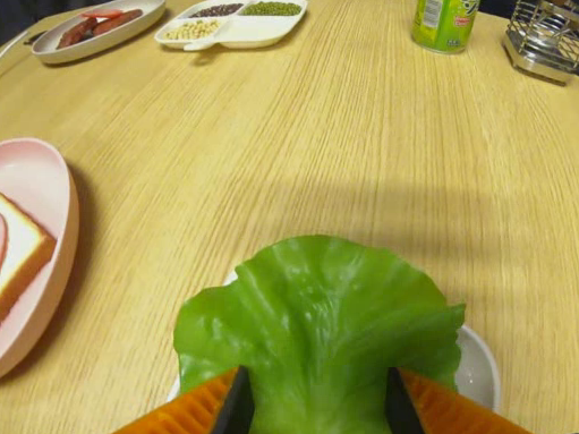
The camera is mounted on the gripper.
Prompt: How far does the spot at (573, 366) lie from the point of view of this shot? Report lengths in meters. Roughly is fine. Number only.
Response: 0.14

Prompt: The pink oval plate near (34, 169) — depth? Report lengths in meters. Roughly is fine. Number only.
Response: 0.24

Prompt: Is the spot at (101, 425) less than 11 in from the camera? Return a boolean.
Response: True

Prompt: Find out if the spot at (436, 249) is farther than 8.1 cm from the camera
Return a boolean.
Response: True

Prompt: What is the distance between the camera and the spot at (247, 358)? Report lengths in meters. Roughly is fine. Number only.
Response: 0.14

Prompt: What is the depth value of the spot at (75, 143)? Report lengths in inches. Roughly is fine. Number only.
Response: 11

